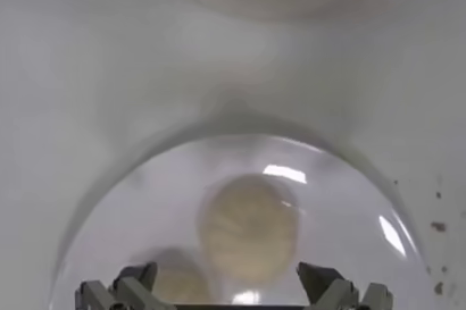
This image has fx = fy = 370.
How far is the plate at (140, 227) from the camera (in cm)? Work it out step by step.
True span ≈ 28.7 cm
Edge pixels: (63, 261), (422, 261)
Apparent span = 422 − 63 = 359 px
Depth = focal length × true span / apparent span = 370 × 28.7 / 359 = 29.6 cm
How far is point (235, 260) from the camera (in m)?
0.314
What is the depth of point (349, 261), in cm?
31.9
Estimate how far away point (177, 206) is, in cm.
30.6
